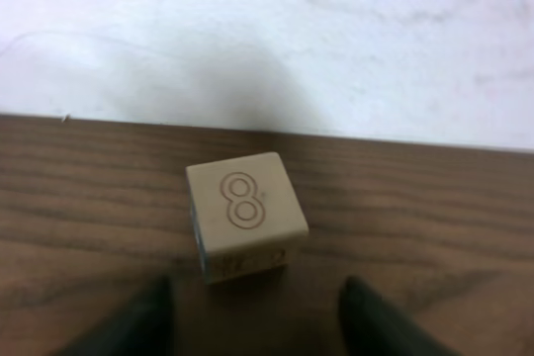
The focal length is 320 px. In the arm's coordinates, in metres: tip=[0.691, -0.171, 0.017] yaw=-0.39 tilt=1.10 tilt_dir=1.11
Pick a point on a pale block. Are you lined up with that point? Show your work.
Pale block: pixel (247, 216)
Going straight down, the gripper lands at: (247, 306)
Error right in the image ≈ -0.005 m
Error up in the image ≈ 0.016 m
Image right, in the arm's axes = (cos(yaw), sin(yaw)) = (cos(-0.39), sin(-0.39)) = (0.925, -0.380)
Image up, in the arm's axes = (-sin(yaw), cos(yaw)) = (0.380, 0.925)
Move = error right × image right + error up × image up = -0.005 × (0.925, -0.380) + 0.016 × (0.380, 0.925) = (0.001, 0.017) m
New position = tip + move = (0.691, -0.171) + (0.001, 0.017) = (0.692, -0.154) m
Length of the move = √(0.001² + 0.017²) = 0.017 m
Lined up (within 0.02 m)? 0.017 < 0.02, so yes
